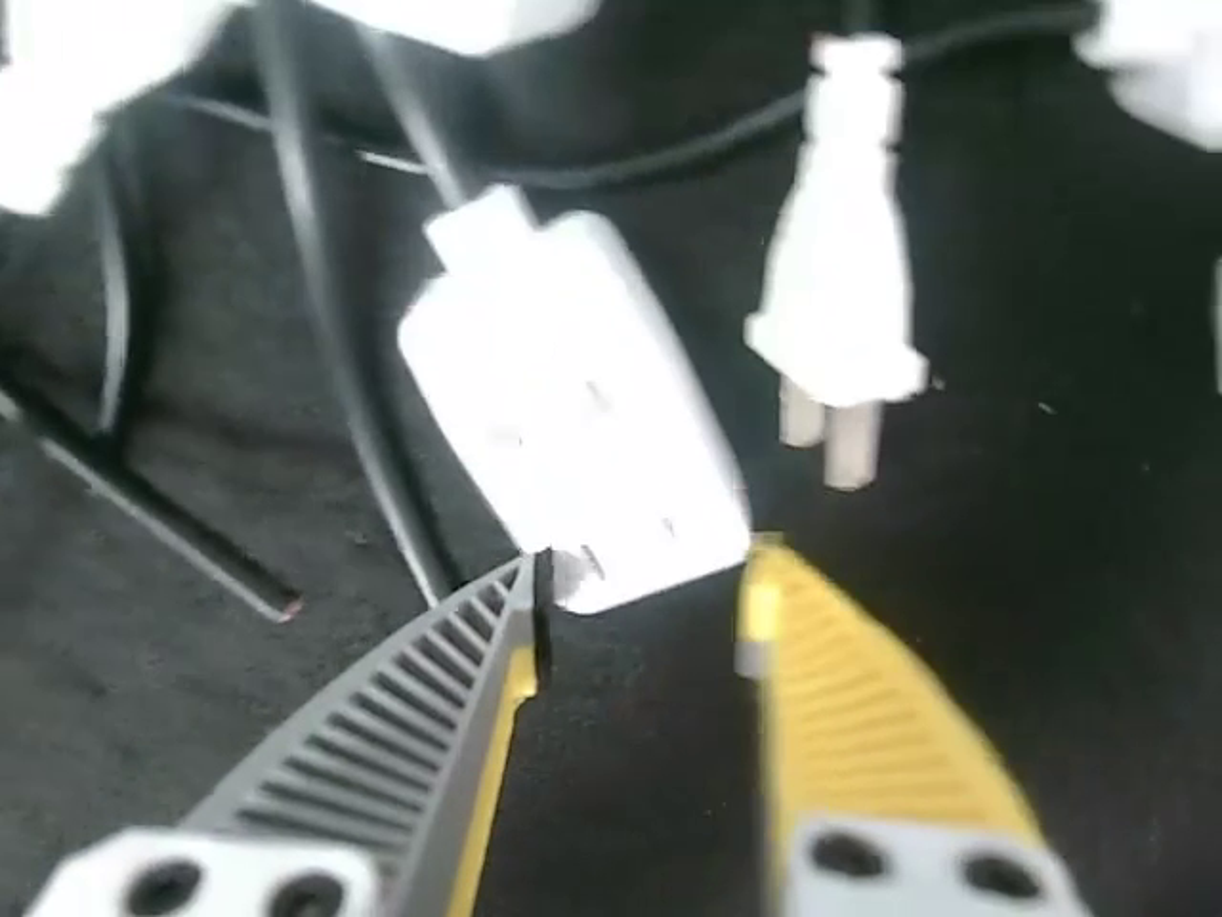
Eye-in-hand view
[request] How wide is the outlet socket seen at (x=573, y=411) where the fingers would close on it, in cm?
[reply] About 3.4cm, judging by the image.
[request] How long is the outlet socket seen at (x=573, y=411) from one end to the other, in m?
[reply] Probably 0.059m.
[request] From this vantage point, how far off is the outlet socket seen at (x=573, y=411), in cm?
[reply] Close to 11.5cm.
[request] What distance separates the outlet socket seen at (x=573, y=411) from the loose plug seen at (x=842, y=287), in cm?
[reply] roughly 3.7cm
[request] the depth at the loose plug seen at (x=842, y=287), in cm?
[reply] Its depth is about 10.3cm.
